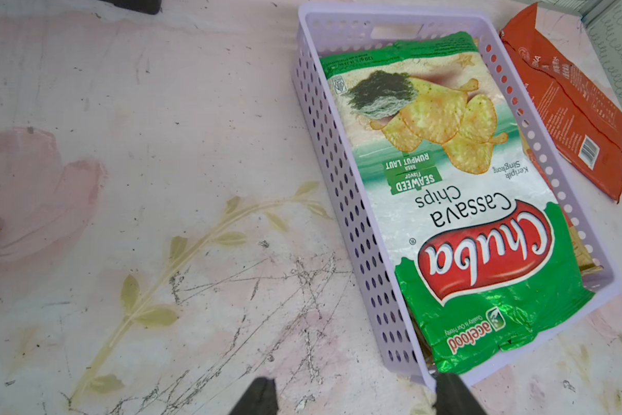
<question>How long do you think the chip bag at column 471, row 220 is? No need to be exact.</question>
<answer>29 cm</answer>
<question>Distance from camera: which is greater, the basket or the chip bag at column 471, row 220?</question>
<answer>The basket</answer>
